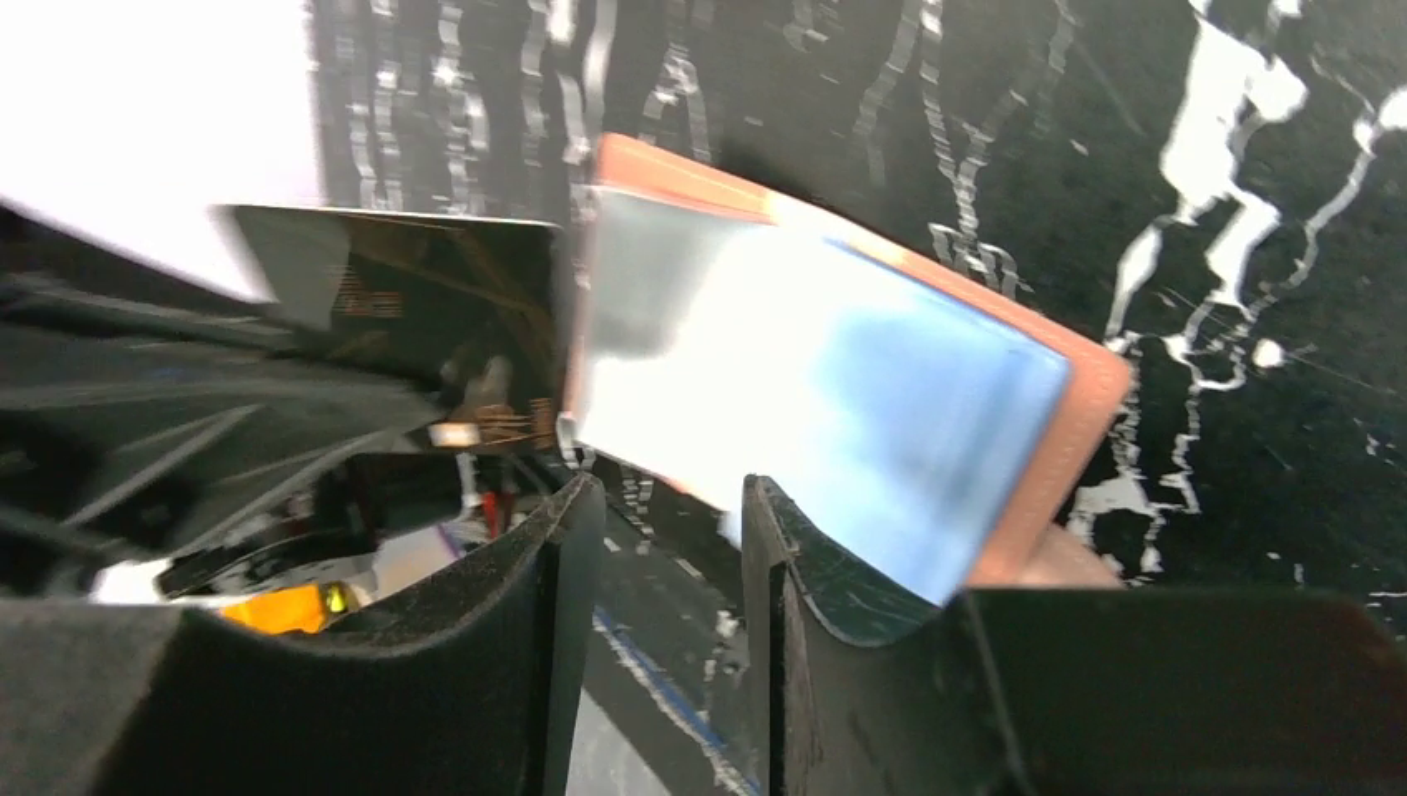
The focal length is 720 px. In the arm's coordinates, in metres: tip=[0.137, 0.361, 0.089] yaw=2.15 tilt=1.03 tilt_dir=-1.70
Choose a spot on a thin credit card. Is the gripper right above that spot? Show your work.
Thin credit card: at (778, 360)
Spot straight below the gripper: (851, 433)
Error right in the image ~ -0.025 m
Error up in the image ~ 0.014 m
Image right, in the arm's axes = (cos(yaw), sin(yaw)) = (cos(2.15), sin(2.15)) = (-0.547, 0.837)
Image up, in the arm's axes = (-sin(yaw), cos(yaw)) = (-0.837, -0.547)
Move = error right * image right + error up * image up = -0.025 * (-0.547, 0.837) + 0.014 * (-0.837, -0.547) = (0.002, -0.029) m
Goal = tip + move = (0.137, 0.361) + (0.002, -0.029) = (0.139, 0.332) m
Distance to move = sqrt(0.002**2 + (-0.029)**2) = 0.029 m
Lined up (within 0.02 m)? 0.029 >= 0.02, so no
